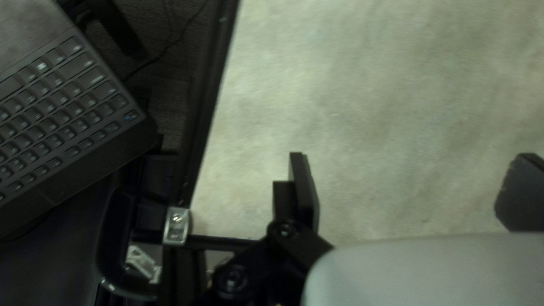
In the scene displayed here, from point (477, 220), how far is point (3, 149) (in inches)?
23.08

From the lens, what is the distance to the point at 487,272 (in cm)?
7.3

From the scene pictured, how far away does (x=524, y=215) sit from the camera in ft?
0.473

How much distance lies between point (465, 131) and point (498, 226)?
0.561 feet

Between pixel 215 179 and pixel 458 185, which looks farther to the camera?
pixel 458 185

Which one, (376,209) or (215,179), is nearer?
(215,179)

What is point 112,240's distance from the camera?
0.362 metres

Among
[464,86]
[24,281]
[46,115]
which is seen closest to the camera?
[464,86]

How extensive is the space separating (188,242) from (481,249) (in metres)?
0.292

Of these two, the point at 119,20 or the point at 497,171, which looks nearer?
the point at 497,171

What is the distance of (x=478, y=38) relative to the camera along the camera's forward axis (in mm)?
327

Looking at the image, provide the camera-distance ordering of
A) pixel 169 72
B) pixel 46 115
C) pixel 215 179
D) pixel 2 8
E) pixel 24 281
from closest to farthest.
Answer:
pixel 215 179
pixel 2 8
pixel 46 115
pixel 24 281
pixel 169 72

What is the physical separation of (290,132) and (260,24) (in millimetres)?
98

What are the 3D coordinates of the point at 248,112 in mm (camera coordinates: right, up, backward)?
(-20, 35, -303)

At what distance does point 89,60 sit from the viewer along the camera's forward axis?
399mm

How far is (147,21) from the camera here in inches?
41.73

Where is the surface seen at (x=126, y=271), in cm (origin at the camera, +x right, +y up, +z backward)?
(-14.1, -11.5, -33.8)

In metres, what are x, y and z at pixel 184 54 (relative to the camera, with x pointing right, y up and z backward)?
(-0.281, 0.316, -1.128)

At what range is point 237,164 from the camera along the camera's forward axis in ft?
1.063

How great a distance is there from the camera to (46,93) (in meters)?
0.405

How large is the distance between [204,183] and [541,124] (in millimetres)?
369

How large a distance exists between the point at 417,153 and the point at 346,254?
0.322 metres

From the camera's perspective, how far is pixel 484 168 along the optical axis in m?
0.406
